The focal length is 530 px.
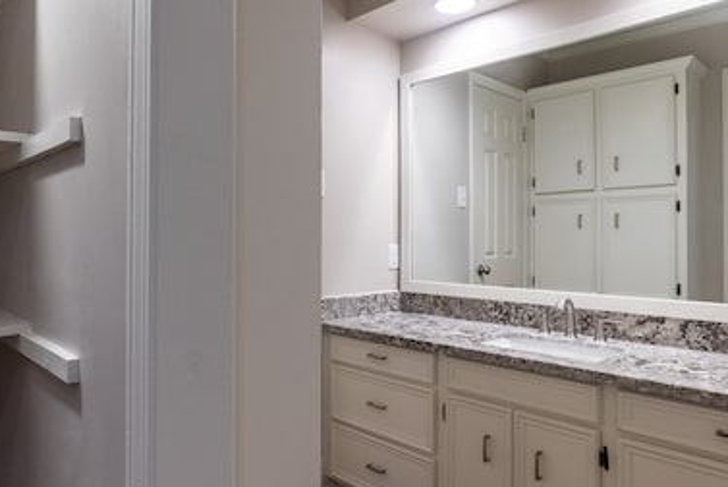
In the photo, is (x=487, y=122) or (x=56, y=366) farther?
(x=487, y=122)

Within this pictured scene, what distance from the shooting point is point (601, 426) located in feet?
5.85

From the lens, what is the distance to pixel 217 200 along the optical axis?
856 mm

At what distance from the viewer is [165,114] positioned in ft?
2.60

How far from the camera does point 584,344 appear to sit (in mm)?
2245

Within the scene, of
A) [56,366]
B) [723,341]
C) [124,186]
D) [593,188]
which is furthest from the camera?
[593,188]

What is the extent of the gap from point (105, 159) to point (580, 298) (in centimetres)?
205

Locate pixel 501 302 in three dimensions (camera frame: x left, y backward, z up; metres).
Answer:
(-0.64, -2.61, -0.28)

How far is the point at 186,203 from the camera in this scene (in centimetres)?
81

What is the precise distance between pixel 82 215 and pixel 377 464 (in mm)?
1875

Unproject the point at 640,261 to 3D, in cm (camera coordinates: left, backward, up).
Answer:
(-111, -228, -7)

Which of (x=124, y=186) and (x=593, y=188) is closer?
(x=124, y=186)

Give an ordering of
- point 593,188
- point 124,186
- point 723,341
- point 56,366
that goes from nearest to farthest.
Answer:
point 124,186
point 56,366
point 723,341
point 593,188

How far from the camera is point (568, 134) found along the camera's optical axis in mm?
2531

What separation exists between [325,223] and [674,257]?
57.2 inches

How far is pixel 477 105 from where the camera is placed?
2787 mm

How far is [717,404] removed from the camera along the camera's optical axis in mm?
1558

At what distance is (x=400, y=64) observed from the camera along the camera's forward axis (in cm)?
303

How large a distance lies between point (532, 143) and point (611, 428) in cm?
138

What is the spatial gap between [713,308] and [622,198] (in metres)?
0.55

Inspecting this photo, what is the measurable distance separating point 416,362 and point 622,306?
33.7 inches

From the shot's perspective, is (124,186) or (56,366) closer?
(124,186)

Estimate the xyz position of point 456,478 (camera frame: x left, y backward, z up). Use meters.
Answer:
(-0.35, -2.15, -0.92)
